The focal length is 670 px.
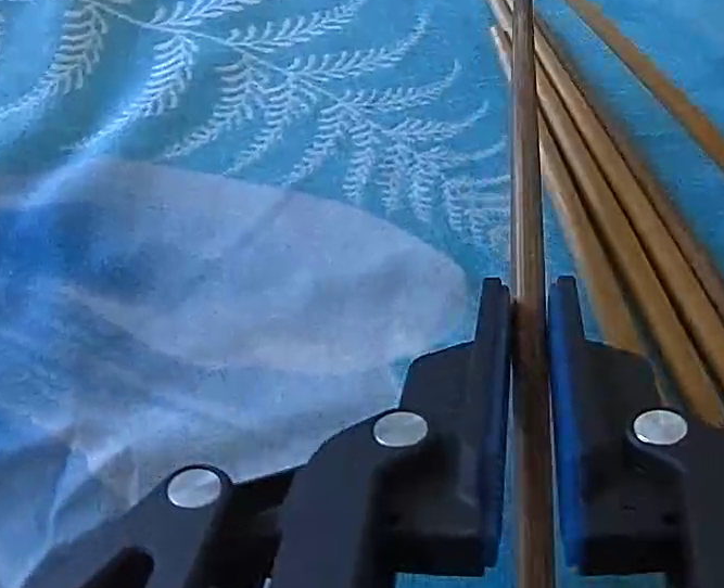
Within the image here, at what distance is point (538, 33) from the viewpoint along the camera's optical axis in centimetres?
17.7

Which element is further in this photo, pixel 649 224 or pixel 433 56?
pixel 433 56

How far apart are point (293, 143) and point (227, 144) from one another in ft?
0.055

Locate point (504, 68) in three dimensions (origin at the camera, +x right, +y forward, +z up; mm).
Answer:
(38, 173, 61)

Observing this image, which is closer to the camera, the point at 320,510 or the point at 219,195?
the point at 320,510

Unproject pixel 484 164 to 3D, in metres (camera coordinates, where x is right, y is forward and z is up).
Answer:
(0.030, 0.159, 0.032)

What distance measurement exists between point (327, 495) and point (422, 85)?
0.404 feet

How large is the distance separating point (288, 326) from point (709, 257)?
99 millimetres

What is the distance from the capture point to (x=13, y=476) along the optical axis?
0.406ft

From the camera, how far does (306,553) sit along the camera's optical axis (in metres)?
0.068

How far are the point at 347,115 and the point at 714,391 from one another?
10.9cm

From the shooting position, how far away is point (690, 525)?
63mm

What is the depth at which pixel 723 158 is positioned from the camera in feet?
0.521

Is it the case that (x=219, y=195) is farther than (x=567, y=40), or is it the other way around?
(x=567, y=40)

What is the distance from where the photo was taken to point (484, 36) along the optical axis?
0.178 meters

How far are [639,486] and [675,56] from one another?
0.499 feet

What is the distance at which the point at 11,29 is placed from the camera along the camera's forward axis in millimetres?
171

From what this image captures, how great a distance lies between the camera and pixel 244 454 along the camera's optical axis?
129mm

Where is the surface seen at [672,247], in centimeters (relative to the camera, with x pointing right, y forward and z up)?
(7.1, 14.4, 0.9)

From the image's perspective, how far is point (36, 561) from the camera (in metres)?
0.116

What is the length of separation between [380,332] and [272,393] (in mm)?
26

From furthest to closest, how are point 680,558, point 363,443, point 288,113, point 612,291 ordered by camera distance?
point 288,113, point 612,291, point 363,443, point 680,558

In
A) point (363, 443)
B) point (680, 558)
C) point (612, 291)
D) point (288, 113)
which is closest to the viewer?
point (680, 558)
